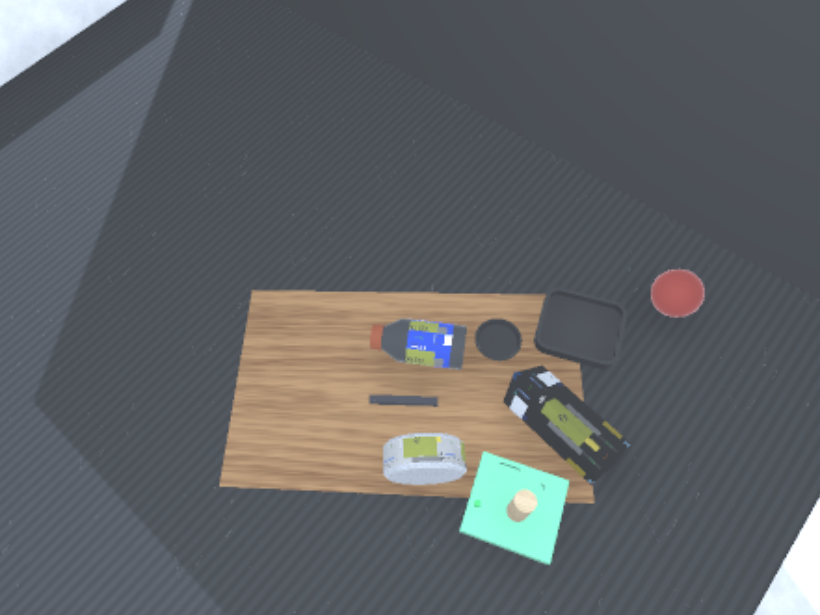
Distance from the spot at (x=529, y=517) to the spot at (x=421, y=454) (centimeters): 14
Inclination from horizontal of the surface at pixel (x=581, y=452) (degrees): 90
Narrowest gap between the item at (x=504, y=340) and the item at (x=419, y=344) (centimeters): 1
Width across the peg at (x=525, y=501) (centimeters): 2
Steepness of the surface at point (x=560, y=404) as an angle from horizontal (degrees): 52
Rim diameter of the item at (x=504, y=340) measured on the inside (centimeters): 5
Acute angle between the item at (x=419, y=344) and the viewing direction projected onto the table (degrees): 80
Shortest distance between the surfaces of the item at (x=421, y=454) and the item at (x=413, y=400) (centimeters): 5
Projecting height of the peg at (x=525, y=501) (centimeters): 6
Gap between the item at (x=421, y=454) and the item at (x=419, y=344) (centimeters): 9
